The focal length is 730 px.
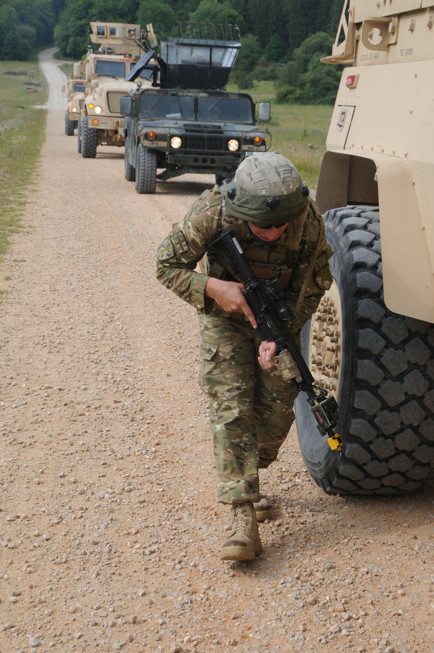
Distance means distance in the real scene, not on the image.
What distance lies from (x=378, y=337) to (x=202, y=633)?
115 centimetres

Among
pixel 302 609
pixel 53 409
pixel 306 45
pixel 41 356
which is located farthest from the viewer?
pixel 306 45

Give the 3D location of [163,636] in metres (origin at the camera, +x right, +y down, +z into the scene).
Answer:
(-0.16, 0.95, 2.22)

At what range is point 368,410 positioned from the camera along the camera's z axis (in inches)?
104

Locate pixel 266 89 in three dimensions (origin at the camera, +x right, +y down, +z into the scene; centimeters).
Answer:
(439, -2096, 6412)

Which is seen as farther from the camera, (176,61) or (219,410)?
(176,61)

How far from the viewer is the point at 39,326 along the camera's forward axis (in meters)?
5.21

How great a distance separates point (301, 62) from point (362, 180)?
200 feet

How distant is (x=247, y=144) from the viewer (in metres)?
11.2

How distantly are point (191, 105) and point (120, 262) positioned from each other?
5.60m

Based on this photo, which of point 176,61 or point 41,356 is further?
point 176,61

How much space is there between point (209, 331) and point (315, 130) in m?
26.7

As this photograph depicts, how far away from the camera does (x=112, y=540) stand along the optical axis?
2.75 metres

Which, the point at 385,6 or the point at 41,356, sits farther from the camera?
the point at 41,356

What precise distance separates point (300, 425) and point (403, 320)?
105 cm

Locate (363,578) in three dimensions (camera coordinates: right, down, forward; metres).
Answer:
(0.50, 0.86, 2.47)

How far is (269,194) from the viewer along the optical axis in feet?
7.76

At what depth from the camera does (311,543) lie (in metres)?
2.72

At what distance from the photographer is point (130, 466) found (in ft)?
11.0

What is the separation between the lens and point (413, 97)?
2.48 meters

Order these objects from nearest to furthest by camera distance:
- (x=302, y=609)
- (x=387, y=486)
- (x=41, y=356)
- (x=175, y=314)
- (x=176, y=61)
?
(x=302, y=609)
(x=387, y=486)
(x=41, y=356)
(x=175, y=314)
(x=176, y=61)

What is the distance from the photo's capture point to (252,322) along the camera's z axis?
253 centimetres

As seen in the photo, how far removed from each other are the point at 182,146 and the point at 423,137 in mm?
9037
